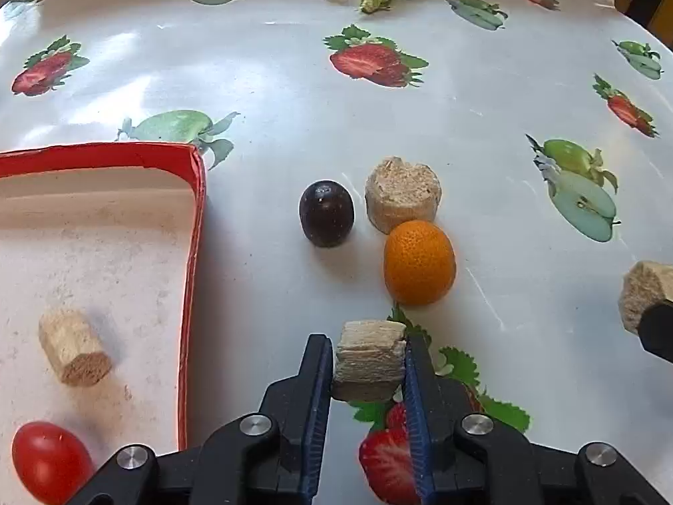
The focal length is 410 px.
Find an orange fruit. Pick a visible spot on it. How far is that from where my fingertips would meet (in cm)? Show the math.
Where the fingertips would meet: at (363, 347), depth ≈ 13.1 cm
Orange fruit: at (419, 256), depth ≈ 16.2 cm
Forward = object depth − fingertip depth = 16.2 − 13.1 = 3.1 cm
Right of the fingertips ≈ 2.2 cm
Down from the fingertips ≈ -2.9 cm
Total distance = √(forward² + right² + down²) = √(3.1² + 2.2² + (-2.9)²) = 4.8 cm
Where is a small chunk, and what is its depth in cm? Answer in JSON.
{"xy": [371, 349], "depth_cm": 11.5}
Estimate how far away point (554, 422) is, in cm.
16.0
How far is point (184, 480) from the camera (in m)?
0.065
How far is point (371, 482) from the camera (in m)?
0.136
